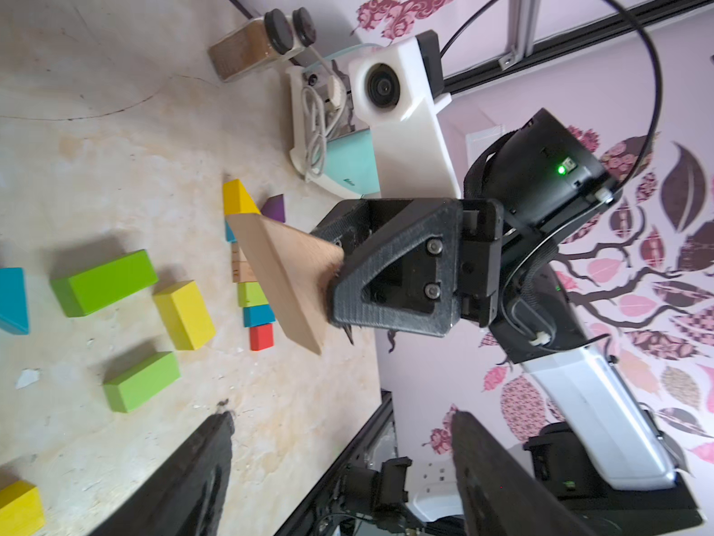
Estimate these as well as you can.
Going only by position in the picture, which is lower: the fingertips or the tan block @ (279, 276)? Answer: The fingertips
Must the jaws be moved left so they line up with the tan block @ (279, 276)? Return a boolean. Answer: True
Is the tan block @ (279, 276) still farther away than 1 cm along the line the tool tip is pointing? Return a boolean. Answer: True
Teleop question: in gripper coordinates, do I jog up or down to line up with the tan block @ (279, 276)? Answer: Up
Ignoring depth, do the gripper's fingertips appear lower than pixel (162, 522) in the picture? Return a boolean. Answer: False
